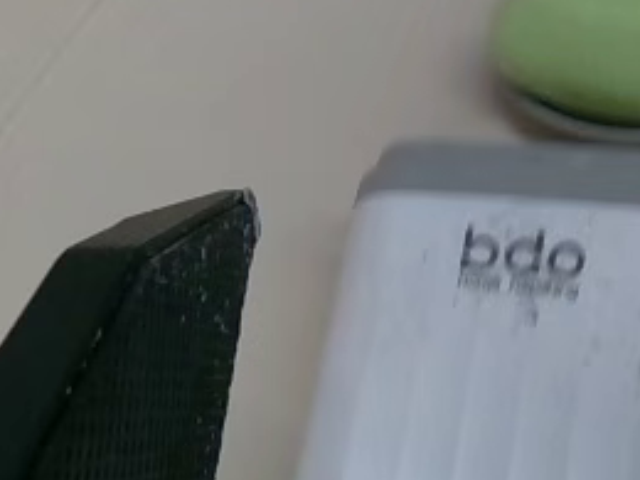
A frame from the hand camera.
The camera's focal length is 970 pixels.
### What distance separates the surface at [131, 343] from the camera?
about 7.5 cm

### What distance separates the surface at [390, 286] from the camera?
about 15.4 cm

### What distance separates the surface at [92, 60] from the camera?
about 25.4 cm

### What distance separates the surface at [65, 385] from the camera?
about 6.8 cm

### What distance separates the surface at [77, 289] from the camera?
about 7.7 cm

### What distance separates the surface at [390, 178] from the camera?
about 16.4 cm

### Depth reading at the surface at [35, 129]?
about 24.7 cm

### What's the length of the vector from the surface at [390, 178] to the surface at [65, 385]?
about 10.2 cm

